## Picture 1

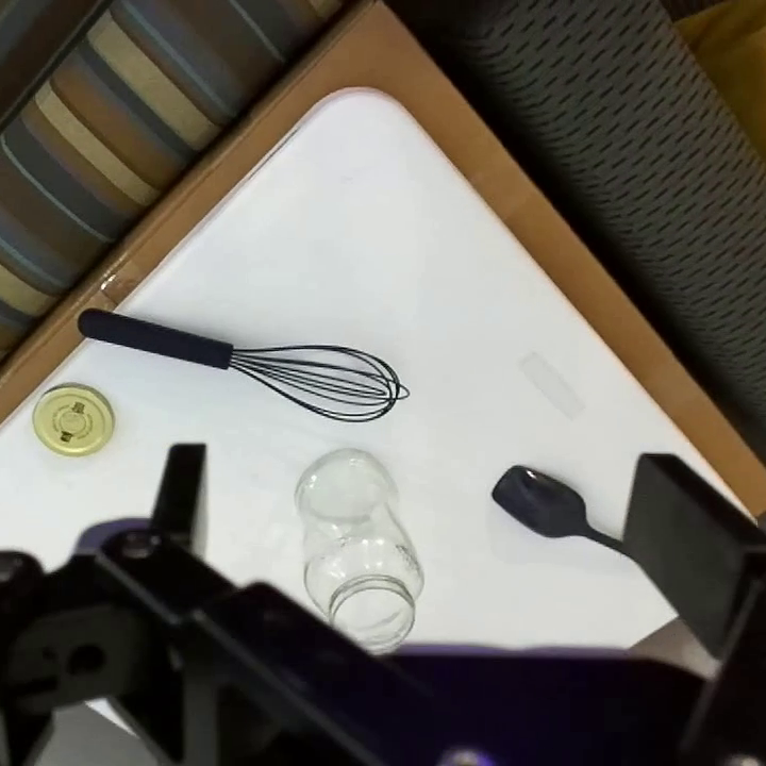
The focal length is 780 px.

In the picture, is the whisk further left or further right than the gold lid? right
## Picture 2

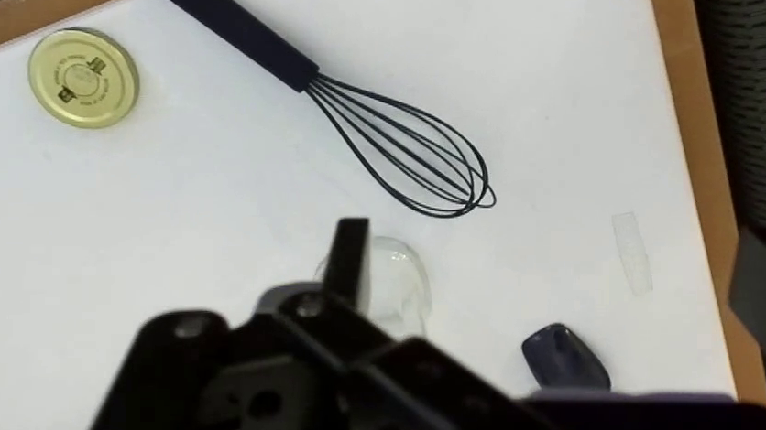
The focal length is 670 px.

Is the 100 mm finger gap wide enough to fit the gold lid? yes
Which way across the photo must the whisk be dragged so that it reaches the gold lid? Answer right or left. left
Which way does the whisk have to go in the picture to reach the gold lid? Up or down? up
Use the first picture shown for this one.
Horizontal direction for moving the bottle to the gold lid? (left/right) left
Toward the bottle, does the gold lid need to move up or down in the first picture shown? down
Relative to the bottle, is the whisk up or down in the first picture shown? up
